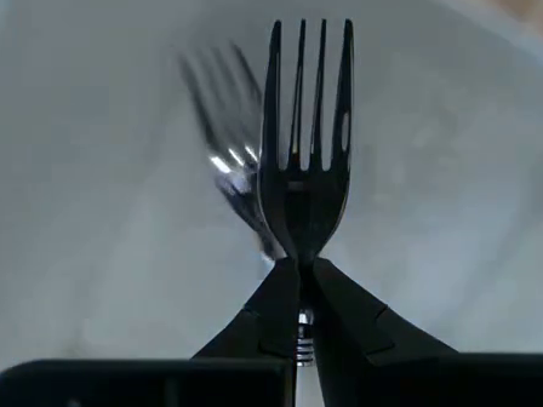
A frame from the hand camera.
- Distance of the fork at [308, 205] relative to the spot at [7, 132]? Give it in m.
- 0.108 m.
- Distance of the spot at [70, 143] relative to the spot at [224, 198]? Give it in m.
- 0.056 m.
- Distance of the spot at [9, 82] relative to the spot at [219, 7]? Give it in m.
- 0.076 m.
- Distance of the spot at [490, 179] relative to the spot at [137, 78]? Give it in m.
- 0.117 m.
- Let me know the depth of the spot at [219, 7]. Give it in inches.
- 4.7 in.
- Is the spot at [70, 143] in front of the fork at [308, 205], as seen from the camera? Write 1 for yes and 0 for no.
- 0
